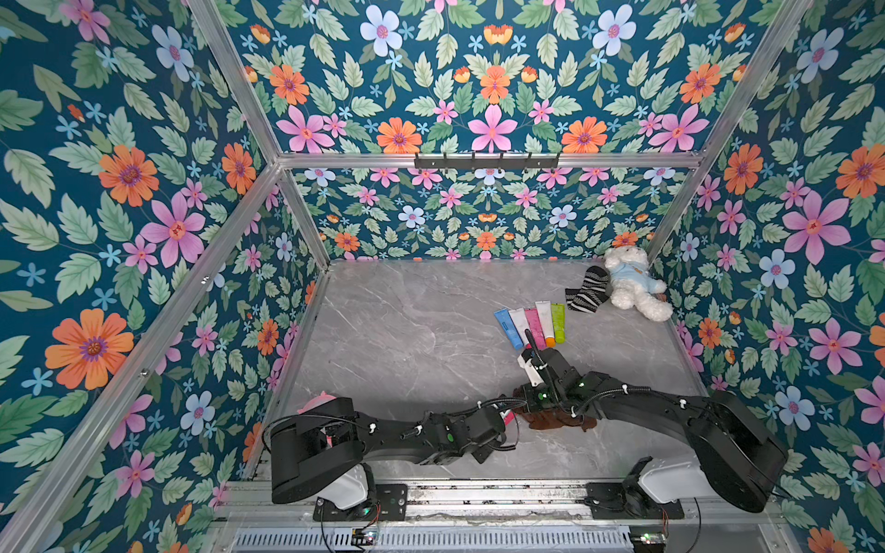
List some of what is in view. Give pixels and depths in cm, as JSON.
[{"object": "green Curaprox toothpaste tube", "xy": [558, 309], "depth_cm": 108.0}, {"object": "striped black white sock", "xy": [596, 287], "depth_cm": 111.9}, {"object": "white teddy bear", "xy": [633, 287], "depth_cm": 104.4}]
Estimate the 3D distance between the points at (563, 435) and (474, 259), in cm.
67.1
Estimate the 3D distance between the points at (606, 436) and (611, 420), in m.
0.299
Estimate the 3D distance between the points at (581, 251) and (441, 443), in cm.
88.7
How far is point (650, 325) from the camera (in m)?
1.044
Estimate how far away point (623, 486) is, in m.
0.685
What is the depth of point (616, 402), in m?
0.570
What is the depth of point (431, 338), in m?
1.026
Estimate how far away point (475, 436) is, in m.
0.652
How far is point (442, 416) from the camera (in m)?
0.667
